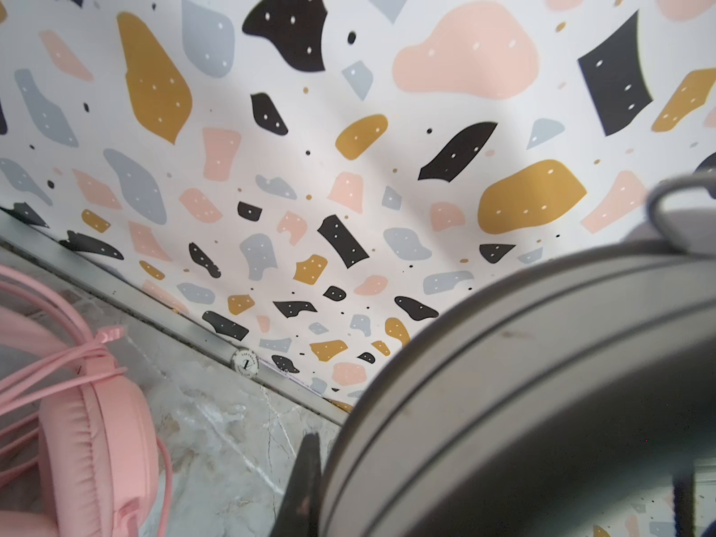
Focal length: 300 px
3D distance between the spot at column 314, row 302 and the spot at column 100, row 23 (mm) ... 243
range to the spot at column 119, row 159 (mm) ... 210
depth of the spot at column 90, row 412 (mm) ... 159
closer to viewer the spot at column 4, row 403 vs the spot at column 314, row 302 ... spot at column 4, row 403
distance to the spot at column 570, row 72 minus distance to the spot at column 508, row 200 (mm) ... -53
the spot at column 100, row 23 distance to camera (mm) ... 158
